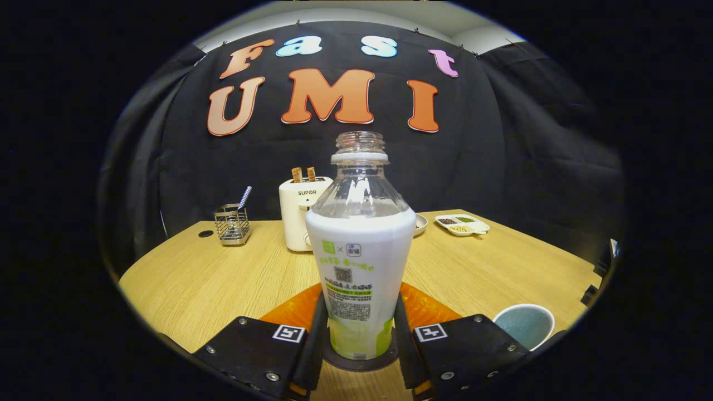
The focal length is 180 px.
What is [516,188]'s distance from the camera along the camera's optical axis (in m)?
0.727

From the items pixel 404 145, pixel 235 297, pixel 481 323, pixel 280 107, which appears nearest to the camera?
pixel 481 323

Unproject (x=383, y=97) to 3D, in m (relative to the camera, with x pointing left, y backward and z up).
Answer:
(-0.089, -0.603, 0.510)

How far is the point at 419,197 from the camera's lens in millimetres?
746

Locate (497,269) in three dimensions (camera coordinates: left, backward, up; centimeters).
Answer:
(-23.8, -23.5, -12.4)

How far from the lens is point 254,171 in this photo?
1.856ft

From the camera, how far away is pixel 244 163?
547 millimetres

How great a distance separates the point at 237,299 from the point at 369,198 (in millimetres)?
257

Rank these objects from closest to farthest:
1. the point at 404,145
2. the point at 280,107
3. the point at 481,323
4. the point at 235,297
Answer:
the point at 481,323
the point at 235,297
the point at 280,107
the point at 404,145

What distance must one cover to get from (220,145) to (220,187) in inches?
7.46

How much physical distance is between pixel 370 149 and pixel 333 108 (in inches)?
24.59

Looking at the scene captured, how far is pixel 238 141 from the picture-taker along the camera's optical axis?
0.519 meters

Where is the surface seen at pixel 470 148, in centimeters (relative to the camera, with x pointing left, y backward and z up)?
(-55.6, -76.1, 34.2)

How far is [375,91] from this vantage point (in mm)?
588

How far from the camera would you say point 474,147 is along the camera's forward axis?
2.506 feet

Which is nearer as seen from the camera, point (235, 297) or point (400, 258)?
point (400, 258)

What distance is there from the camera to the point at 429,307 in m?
0.094

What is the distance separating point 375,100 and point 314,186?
53.6 centimetres

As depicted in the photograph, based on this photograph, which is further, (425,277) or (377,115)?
(377,115)

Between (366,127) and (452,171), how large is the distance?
1.483ft

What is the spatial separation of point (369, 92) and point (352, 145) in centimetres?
69.3

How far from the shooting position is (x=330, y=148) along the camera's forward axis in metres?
0.611

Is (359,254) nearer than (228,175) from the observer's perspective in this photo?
Yes
